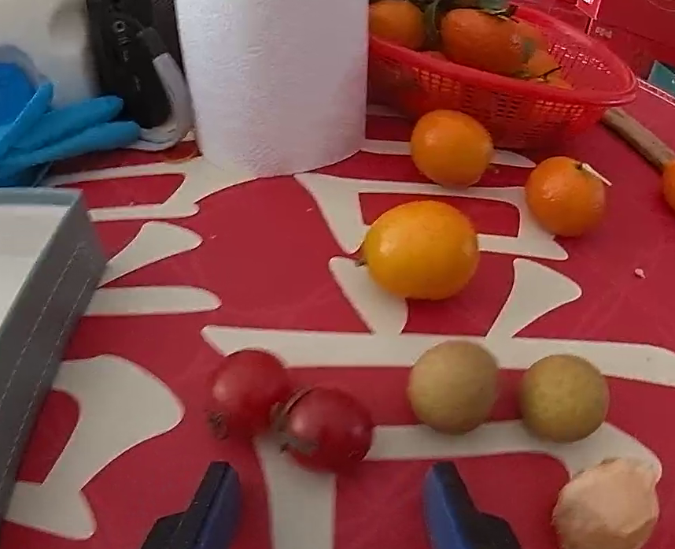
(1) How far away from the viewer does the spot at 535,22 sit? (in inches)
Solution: 11.2 inches
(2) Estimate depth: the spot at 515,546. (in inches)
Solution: 3.0 inches
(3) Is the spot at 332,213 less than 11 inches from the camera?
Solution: yes
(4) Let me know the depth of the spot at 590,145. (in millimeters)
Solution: 255 millimeters
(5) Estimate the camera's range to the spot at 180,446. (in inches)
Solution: 5.0 inches
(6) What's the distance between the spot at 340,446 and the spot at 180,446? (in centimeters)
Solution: 4.8 centimeters
